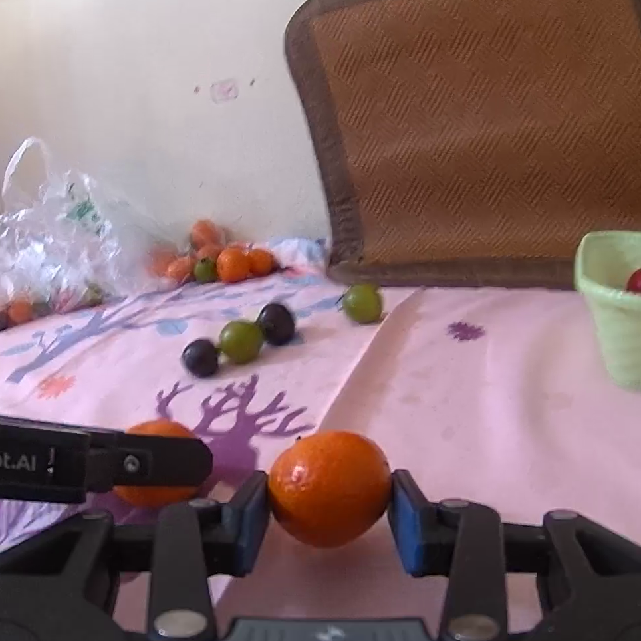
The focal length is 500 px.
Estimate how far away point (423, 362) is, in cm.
28.1
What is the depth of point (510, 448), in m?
0.20
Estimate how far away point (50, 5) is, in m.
0.52
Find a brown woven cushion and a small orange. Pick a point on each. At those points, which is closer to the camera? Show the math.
Brown woven cushion: pixel (495, 102), depth: about 40.3 cm
Small orange: pixel (328, 485), depth: about 12.0 cm
Depths: 12.0 < 40.3
Closer: small orange
